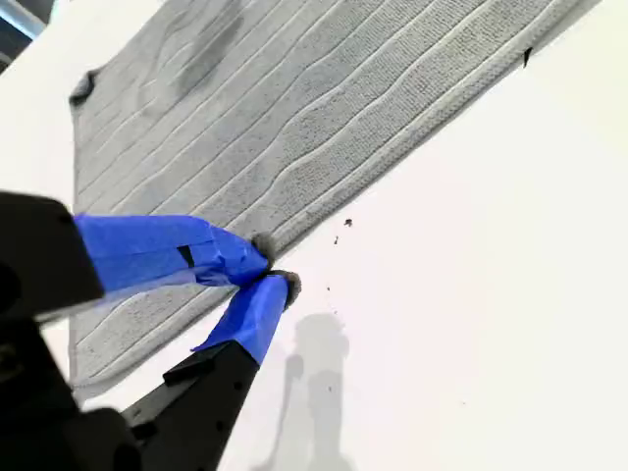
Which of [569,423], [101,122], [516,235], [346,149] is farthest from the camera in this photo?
[101,122]

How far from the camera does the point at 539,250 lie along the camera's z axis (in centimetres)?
14.1

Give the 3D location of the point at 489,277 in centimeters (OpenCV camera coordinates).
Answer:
(5.6, 1.4, 14.6)

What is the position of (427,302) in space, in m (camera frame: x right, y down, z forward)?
(0.038, 0.023, 0.153)

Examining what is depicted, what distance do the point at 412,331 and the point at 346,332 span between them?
25 mm

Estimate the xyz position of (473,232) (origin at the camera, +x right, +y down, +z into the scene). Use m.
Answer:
(0.054, -0.001, 0.155)

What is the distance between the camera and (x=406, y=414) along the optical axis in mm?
142

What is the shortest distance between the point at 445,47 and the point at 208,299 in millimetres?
154

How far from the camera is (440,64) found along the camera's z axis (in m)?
0.19

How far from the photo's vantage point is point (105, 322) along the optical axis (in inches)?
9.22

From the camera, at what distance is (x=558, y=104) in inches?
6.19

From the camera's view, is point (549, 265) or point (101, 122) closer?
point (549, 265)

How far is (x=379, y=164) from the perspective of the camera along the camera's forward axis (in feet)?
0.61

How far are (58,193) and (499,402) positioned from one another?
1.039 ft

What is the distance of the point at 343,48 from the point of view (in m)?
0.23

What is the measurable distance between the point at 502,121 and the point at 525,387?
0.10m

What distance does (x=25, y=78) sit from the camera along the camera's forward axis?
1.459 feet

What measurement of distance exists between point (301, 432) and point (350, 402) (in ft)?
0.07

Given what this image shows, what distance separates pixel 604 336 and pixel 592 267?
0.02 metres

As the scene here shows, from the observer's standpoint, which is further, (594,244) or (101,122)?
(101,122)

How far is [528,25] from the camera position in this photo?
0.18m

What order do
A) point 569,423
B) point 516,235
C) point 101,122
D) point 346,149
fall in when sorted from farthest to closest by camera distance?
1. point 101,122
2. point 346,149
3. point 516,235
4. point 569,423

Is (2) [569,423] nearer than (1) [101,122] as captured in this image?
Yes
